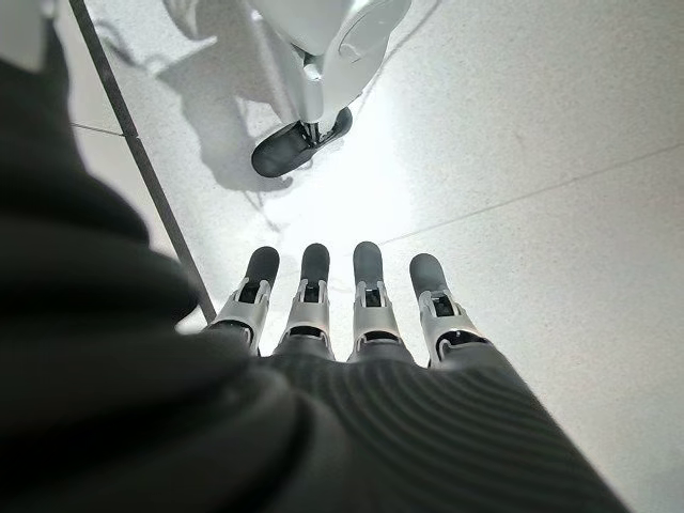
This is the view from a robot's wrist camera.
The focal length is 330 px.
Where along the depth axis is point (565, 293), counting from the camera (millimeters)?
613 mm
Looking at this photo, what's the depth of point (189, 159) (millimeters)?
556 mm
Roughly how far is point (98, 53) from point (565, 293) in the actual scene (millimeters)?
841 mm
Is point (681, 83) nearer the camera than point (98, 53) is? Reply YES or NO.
NO
